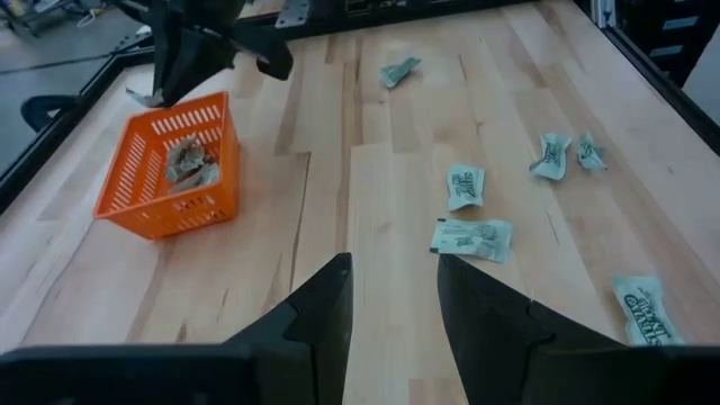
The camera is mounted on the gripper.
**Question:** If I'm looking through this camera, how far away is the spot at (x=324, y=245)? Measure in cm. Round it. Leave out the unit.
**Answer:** 31

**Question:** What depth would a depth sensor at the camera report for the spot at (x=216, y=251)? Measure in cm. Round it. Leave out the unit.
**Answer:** 33

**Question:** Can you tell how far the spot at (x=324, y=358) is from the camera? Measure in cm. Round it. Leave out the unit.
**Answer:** 7

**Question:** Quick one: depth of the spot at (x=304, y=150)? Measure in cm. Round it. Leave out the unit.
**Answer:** 40

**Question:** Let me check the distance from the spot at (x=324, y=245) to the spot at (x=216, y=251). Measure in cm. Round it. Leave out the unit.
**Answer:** 10

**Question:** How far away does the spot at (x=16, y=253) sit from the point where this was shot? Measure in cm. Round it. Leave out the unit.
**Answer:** 36

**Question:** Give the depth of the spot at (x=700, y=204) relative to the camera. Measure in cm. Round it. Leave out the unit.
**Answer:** 28

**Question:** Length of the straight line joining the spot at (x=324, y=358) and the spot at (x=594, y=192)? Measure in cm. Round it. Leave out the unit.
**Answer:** 31

